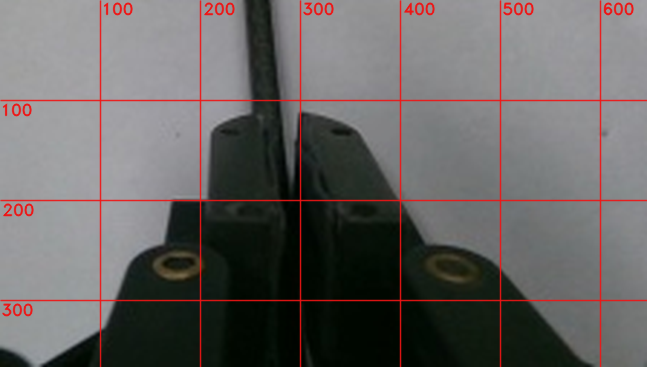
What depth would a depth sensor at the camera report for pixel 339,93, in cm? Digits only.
11.8
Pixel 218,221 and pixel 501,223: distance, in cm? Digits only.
5.9
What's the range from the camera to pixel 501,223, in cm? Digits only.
11.4
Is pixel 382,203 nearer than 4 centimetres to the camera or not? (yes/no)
no
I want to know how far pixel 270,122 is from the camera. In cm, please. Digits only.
10.7
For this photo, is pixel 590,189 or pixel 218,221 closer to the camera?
pixel 218,221
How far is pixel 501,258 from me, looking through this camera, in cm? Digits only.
11.2
